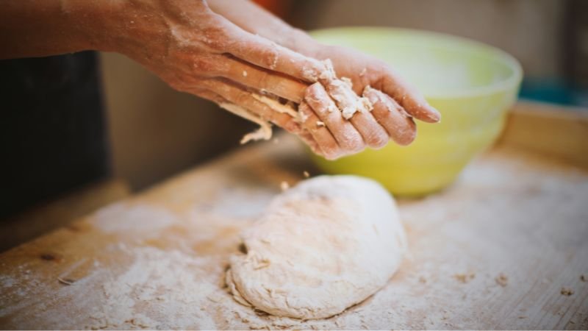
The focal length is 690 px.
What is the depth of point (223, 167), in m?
0.906
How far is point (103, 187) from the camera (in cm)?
90.1
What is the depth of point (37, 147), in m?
0.812
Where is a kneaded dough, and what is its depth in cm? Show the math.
Location: (319, 248)
Opposite edges: (232, 293), (395, 210)
Apparent size = √((395 − 232)² + (293 − 210)²) = 183 px
Physical size ≈ 17.9 cm
Depth = focal length × physical size ÷ apparent size = 690 × 17.9 ÷ 183 = 67.5 cm
